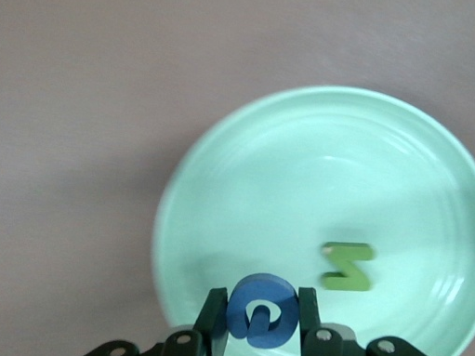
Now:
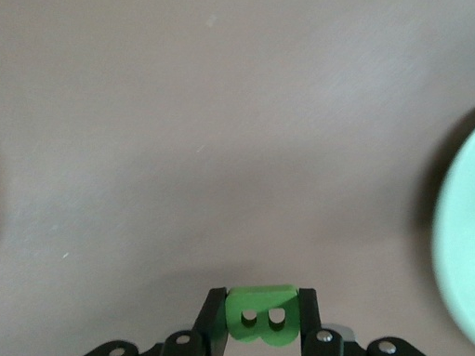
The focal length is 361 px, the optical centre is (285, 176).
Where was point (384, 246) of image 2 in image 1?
[132, 253]
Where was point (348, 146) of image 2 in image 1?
[96, 144]
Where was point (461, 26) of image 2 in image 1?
[221, 29]
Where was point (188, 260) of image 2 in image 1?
out of view
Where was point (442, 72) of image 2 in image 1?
[198, 77]
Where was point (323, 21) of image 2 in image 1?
[73, 9]
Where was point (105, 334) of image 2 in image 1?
out of view
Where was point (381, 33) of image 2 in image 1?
[134, 28]
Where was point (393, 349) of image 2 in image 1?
on the gripper
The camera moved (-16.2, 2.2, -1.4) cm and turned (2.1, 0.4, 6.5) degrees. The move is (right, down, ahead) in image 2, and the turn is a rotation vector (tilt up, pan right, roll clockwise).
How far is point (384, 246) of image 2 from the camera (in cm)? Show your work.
Same point in image 1: (132, 253)
Lens distortion: small
Corrected for the turn = (132, 253) rotated by (-2.1, -0.4, -6.5) degrees = (138, 284)
Disparity in x = 138 - 384 = -246 px
Pixels from centre = 138 - 285 = -147 px
Depth = (focal length × move right - pixels from centre × move ahead) / disparity = (361 × (-16.2) - (-147) × (-1.4)) / (-246) = (-5848.2 - 205.8) / (-246) = -6054 / (-246) = 24.6 cm
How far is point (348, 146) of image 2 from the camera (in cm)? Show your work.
Same point in image 1: (96, 144)
Lens distortion: small
Corrected for the turn = (96, 144) rotated by (-2.1, -0.4, -6.5) degrees = (91, 179)
Disparity in x = 91 - 348 = -257 px
Pixels from centre = 91 - 285 = -194 px
Depth = (focal length × move right - pixels from centre × move ahead) / disparity = (361 × (-16.2) - (-194) × (-1.4)) / (-257) = (-5848.2 - 271.6) / (-257) = -6119.8 / (-257) = 23.8 cm
